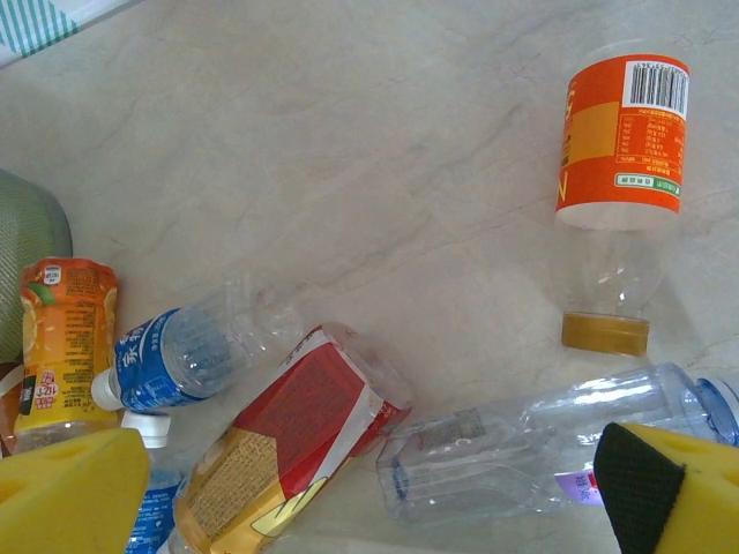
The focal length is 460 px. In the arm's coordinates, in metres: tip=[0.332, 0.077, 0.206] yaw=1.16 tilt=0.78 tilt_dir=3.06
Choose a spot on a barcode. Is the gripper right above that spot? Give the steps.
Barcode: at (655, 83)
Where the gripper would land: (462, 420)
Gap right in the picture ≈ 0.107 m
Gap up in the picture ≈ 0.157 m
Picture right, in the arm's axes = (cos(yaw), sin(yaw)) = (cos(1.16), sin(1.16)) = (0.399, 0.917)
Picture up, in the arm's axes = (-sin(yaw), cos(yaw)) = (-0.917, 0.399)
Move = gap right · picture right + gap up · picture up = 0.107 · (0.399, 0.917) + 0.157 · (-0.917, 0.399) = (-0.101, 0.161) m
New position = tip + move = (0.332, 0.077) + (-0.101, 0.161) = (0.231, 0.238) m
Length of the move = √((-0.101)² + 0.161²) = 0.190 m
Lined up (within 0.02 m)? 0.190 ≥ 0.02, so no
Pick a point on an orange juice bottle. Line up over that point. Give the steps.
Orange juice bottle: at (67, 293)
Where the gripper would land: (462, 420)
Gap right in the picture ≈ -0.280 m
Gap up in the picture ≈ 0.089 m
Picture right, in the arm's axes = (cos(yaw), sin(yaw)) = (cos(1.16), sin(1.16)) = (0.399, 0.917)
Picture up, in the arm's axes = (-sin(yaw), cos(yaw)) = (-0.917, 0.399)
Move = gap right · picture right + gap up · picture up = -0.280 · (0.399, 0.917) + 0.089 · (-0.917, 0.399) = (-0.193, -0.221) m
New position = tip + move = (0.332, 0.077) + (-0.193, -0.221) = (0.139, -0.144) m
Length of the move = √((-0.193)² + (-0.221)²) = 0.293 m
Already lined up (within 0.02 m)? 0.293 ≥ 0.02, so no
